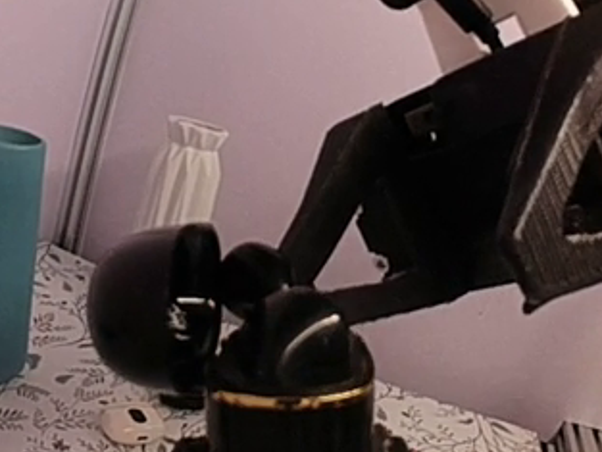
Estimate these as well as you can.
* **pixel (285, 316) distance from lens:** 81 mm
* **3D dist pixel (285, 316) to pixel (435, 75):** 729 mm
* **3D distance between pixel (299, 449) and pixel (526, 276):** 51 mm
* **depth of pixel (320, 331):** 81 mm
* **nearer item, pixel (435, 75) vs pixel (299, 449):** pixel (299, 449)
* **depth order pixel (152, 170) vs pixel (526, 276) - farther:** pixel (152, 170)
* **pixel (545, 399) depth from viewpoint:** 788 mm
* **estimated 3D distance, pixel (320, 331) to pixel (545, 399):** 801 mm
